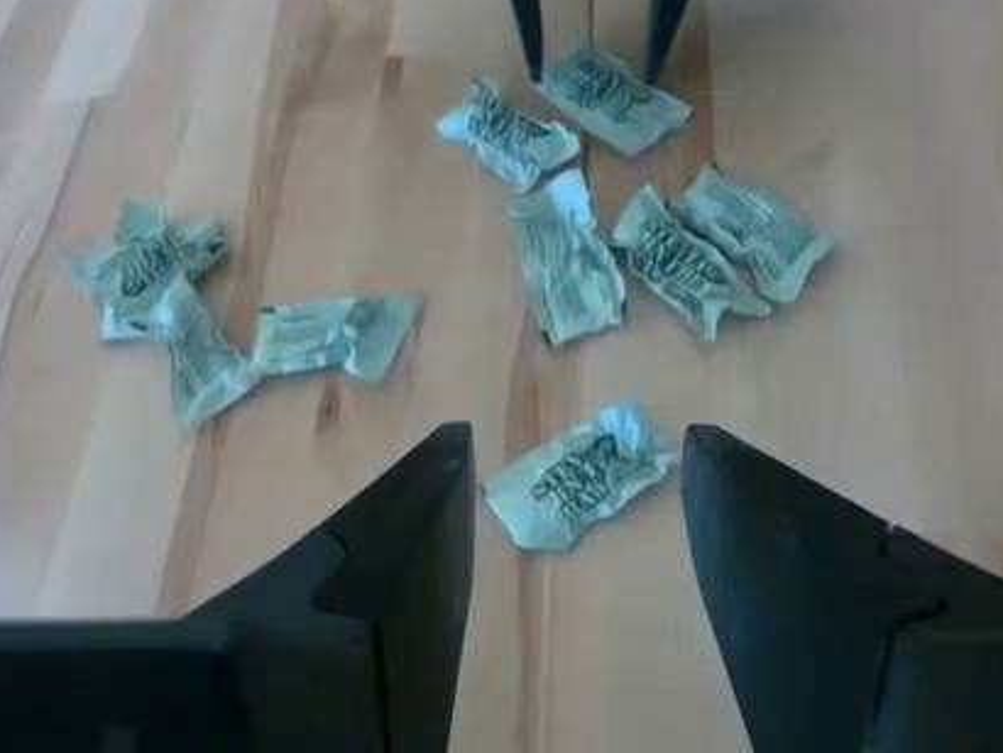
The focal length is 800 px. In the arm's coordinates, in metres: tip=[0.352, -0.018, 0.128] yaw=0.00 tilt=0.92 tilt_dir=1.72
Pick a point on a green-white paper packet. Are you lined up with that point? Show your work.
Green-white paper packet: pixel (581, 475)
Spot straight below the gripper: (637, 628)
Gap right in the picture ≈ -0.012 m
Gap up in the picture ≈ 0.040 m
Picture right, in the arm's axes = (cos(yaw), sin(yaw)) = (cos(0.00), sin(0.00)) = (1.000, 0.000)
Picture up, in the arm's axes = (-sin(yaw), cos(yaw)) = (0.000, 1.000)
Move = gap right · picture right + gap up · picture up = -0.012 · (1.000, 0.000) + 0.040 · (0.000, 1.000) = (-0.012, 0.040) m
Target = tip + move = (0.352, -0.018) + (-0.012, 0.040) = (0.340, 0.022) m
Distance to move = √((-0.012)² + 0.040²) = 0.042 m
Lined up (within 0.02 m)? 0.042 ≥ 0.02, so no
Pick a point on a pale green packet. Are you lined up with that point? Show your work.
Pale green packet: pixel (625, 108)
Spot straight below the gripper: (637, 628)
Gap right in the picture ≈ 0.011 m
Gap up in the picture ≈ 0.174 m
Picture right, in the arm's axes = (cos(yaw), sin(yaw)) = (cos(0.00), sin(0.00)) = (1.000, 0.000)
Picture up, in the arm's axes = (-sin(yaw), cos(yaw)) = (0.000, 1.000)
Move = gap right · picture right + gap up · picture up = 0.011 · (1.000, 0.000) + 0.174 · (0.000, 1.000) = (0.011, 0.174) m
Target = tip + move = (0.352, -0.018) + (0.011, 0.174) = (0.363, 0.156) m
Distance to move = √(0.011² + 0.174²) = 0.174 m
Lined up (within 0.02 m)? 0.174 ≥ 0.02, so no
